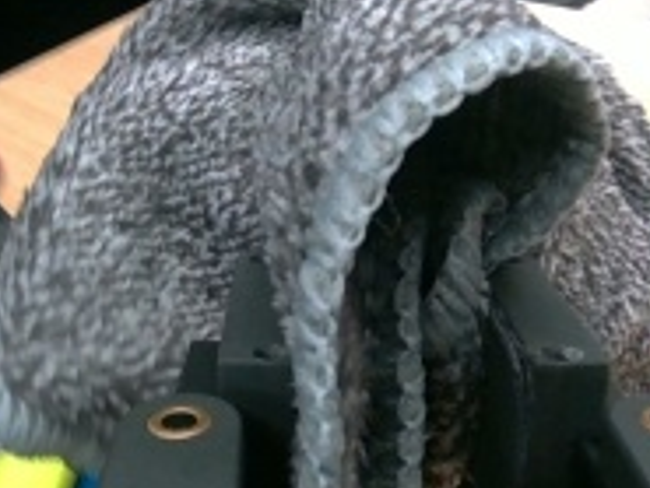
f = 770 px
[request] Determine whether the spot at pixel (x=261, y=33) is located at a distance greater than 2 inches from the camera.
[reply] Yes
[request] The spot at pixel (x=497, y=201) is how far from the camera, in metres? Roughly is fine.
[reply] 0.09 metres
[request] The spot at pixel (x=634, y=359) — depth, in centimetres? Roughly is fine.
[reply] 11 centimetres
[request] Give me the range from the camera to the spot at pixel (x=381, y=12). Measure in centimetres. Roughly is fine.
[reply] 8 centimetres
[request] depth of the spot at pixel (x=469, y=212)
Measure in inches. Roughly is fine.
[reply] 4 inches
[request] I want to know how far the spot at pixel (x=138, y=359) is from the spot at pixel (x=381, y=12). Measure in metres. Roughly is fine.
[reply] 0.05 metres
